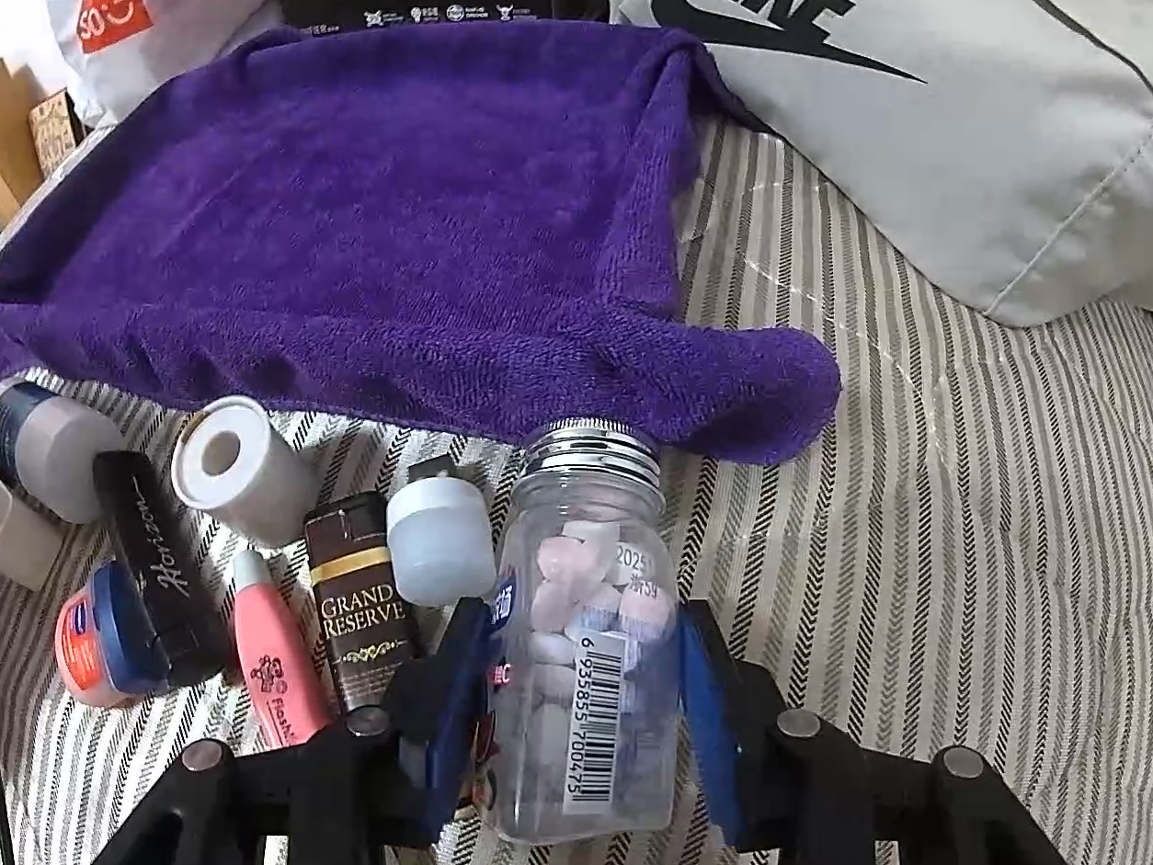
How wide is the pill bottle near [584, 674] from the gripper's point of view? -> 33 millimetres
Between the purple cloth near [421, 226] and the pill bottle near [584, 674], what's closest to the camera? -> the pill bottle
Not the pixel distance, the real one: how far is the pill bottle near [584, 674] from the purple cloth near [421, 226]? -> 160 millimetres
